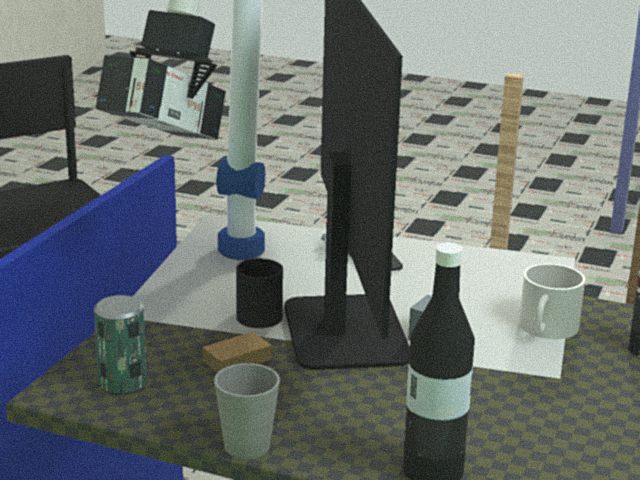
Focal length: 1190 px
The spot at column 570, row 322 is how far from the camera? Tell me briefly.
Answer: That's 1.79 m.
What's the distance to the bottle at pixel column 439, row 378 from the camera position? Tell me briefly.
Answer: 1.38 m from the camera.
How much further from the lens than the spot at column 445, row 314 is the can at pixel column 120, row 344? Tell me briefly.
Answer: 0.22 m behind.
